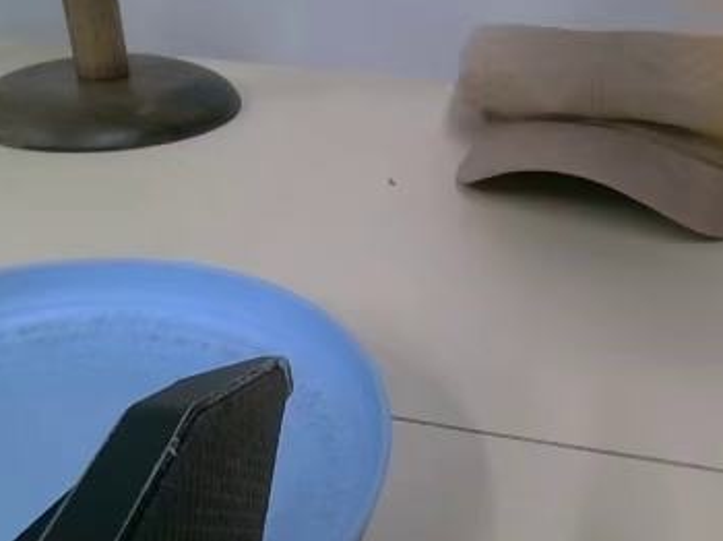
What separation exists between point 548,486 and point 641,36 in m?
0.324

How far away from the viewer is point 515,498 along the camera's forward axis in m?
0.235

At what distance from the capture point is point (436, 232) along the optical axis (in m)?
0.400

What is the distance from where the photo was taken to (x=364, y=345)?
309mm

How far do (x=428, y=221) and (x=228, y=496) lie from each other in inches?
13.13

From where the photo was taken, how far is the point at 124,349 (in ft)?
0.925

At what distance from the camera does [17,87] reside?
1.748ft

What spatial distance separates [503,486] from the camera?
0.239 meters

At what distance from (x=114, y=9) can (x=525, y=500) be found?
411 mm

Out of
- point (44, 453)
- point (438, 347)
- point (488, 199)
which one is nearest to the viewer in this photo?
point (44, 453)

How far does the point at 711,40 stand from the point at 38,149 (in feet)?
1.258

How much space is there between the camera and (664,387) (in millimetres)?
284

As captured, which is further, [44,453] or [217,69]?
[217,69]

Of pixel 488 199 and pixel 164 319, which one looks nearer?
pixel 164 319

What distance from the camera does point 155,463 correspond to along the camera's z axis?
7.1cm

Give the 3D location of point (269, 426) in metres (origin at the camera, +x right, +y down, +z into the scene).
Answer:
(-0.011, 0.019, 0.097)

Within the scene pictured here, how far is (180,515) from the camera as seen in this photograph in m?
0.071

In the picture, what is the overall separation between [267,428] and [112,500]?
3.0 cm

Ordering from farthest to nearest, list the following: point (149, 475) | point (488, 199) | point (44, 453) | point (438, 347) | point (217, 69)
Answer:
point (217, 69) > point (488, 199) > point (438, 347) > point (44, 453) > point (149, 475)

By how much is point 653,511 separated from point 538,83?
0.826 feet

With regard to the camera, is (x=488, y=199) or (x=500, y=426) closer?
(x=500, y=426)

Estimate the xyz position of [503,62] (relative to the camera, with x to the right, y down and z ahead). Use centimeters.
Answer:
(7.7, -11.2, 44.7)

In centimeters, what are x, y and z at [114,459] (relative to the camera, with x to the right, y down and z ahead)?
(-2.1, 1.7, 7.3)
